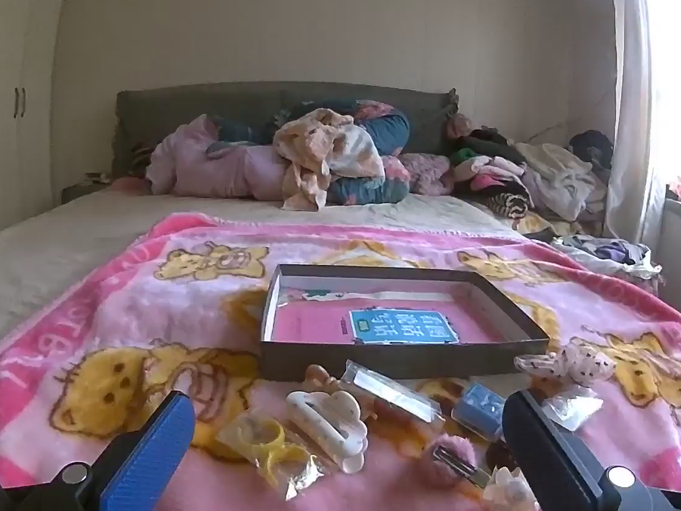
Query: how wide the white clip @ (x=331, y=418) is? [millimetres]
Result: For the white clip @ (x=331, y=418), the width is 44mm.
Query: distance camera the shallow grey box @ (x=283, y=360)
[millimetres]
Result: The camera sees the shallow grey box @ (x=283, y=360) at a depth of 338mm.
Query: From the white clip @ (x=331, y=418), how far is the plastic packet @ (x=290, y=468)? [millimetres]
Result: Straight-line distance, the white clip @ (x=331, y=418) to the plastic packet @ (x=290, y=468): 51mm.
